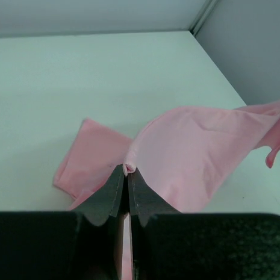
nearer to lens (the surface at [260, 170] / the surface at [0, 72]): the surface at [0, 72]
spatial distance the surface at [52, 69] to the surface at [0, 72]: 10.0 cm
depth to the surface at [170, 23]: 75.5 cm
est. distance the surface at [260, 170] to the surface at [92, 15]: 56.4 cm
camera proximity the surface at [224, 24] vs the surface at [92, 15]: the surface at [92, 15]
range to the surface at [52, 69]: 49.8 cm
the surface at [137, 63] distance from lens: 61.2 cm
